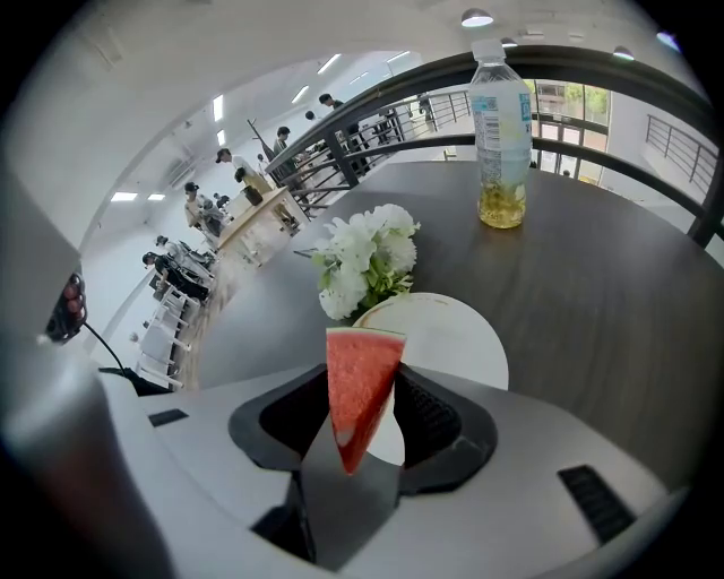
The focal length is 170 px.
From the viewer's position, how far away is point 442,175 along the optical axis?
12.79 inches

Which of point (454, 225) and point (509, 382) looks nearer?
point (509, 382)

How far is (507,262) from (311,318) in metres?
0.256

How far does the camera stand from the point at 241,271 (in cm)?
279.1

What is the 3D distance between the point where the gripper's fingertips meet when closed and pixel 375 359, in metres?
0.021

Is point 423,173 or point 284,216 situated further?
point 284,216

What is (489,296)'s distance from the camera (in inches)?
5.82

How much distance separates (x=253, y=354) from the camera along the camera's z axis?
23.5cm

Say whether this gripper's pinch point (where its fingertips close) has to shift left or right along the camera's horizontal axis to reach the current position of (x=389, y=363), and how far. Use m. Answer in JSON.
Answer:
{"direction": "right", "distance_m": 0.023}

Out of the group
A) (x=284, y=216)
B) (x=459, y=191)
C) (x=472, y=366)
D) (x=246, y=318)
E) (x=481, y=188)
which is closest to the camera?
(x=472, y=366)

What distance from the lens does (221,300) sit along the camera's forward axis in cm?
249.7

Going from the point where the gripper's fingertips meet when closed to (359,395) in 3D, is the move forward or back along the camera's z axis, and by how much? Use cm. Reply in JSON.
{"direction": "back", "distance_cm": 2.0}

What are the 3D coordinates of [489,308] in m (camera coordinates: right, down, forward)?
(0.123, 0.024, 0.142)

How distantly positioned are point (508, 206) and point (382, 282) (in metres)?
0.178

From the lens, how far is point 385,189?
1.275 feet

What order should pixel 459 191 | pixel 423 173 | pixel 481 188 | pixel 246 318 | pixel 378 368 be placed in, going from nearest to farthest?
pixel 378 368, pixel 481 188, pixel 459 191, pixel 246 318, pixel 423 173

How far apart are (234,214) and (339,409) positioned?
2.429 meters

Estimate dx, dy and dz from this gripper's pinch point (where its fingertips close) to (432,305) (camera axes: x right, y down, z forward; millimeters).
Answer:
(77, -31, 54)

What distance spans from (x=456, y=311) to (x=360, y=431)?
0.126 meters

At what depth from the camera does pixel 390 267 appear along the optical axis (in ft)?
0.627

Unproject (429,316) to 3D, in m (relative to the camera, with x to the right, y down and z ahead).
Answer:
(0.065, 0.032, 0.157)

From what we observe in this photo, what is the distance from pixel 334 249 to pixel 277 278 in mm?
222

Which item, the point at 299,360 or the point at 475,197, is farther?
the point at 475,197

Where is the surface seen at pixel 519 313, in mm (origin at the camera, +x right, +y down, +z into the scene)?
(147, 29, 124)

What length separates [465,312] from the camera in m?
0.143

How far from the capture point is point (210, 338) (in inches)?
12.85

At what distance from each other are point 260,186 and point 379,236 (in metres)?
2.811
